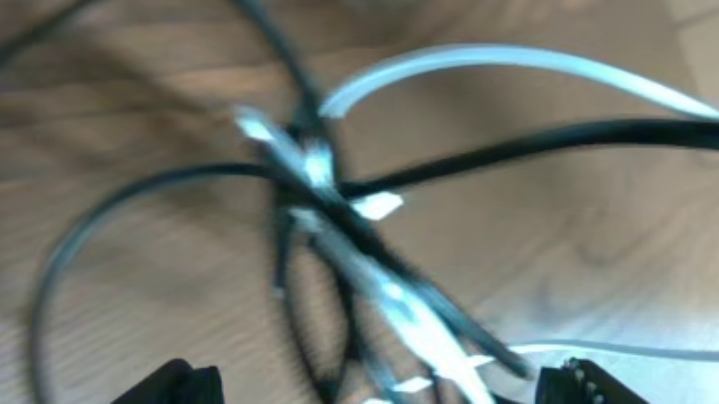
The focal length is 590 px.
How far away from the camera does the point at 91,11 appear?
10.03 inches

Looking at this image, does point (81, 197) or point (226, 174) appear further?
point (226, 174)

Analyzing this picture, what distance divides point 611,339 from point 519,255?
0.129 metres

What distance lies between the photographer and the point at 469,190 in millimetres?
393

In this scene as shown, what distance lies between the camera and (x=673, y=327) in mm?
543

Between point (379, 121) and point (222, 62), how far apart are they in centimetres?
10.2

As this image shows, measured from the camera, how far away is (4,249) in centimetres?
21.8

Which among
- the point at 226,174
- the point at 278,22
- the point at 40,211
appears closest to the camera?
the point at 40,211

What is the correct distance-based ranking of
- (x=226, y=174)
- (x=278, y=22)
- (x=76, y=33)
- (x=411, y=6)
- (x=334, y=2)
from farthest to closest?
(x=411, y=6)
(x=334, y=2)
(x=278, y=22)
(x=226, y=174)
(x=76, y=33)

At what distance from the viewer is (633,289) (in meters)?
0.509

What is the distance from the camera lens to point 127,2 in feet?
0.871

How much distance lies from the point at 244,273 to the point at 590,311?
0.991 ft

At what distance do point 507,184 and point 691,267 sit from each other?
30.9 cm

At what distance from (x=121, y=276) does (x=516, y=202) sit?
0.280m

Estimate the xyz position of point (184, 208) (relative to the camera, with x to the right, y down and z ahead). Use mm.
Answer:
(-77, 3, 265)

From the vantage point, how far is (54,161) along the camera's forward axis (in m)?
0.234

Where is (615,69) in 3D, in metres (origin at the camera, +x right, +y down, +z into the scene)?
(0.258, -0.133, 0.575)

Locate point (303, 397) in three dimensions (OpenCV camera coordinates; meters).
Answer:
(-0.026, 0.093, 0.283)

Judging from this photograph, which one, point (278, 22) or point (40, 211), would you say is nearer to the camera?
point (40, 211)

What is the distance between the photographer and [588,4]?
56.9 cm

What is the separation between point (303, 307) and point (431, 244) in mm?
101

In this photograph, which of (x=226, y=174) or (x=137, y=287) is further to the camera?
(x=226, y=174)

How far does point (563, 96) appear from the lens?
49.9cm
